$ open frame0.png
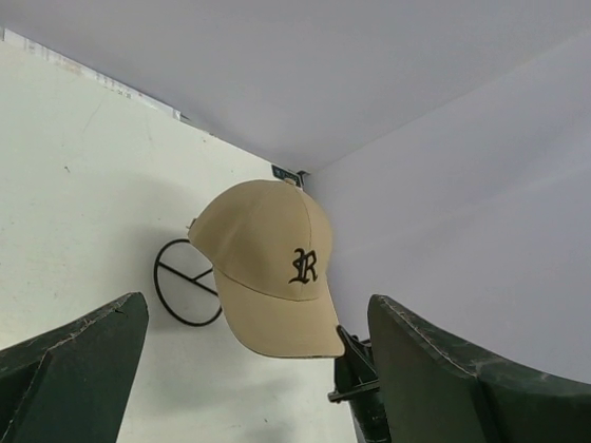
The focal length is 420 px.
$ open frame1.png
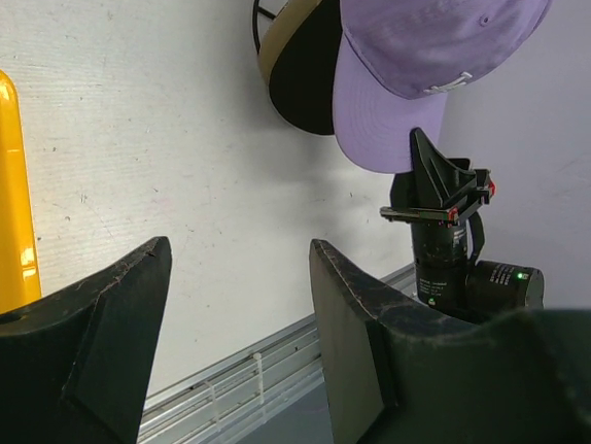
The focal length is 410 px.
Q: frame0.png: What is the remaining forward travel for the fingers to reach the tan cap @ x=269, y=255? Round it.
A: 23 centimetres
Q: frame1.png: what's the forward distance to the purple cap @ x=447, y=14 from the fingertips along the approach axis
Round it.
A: 20 centimetres
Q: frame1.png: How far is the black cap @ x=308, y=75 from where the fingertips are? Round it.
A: 28 centimetres
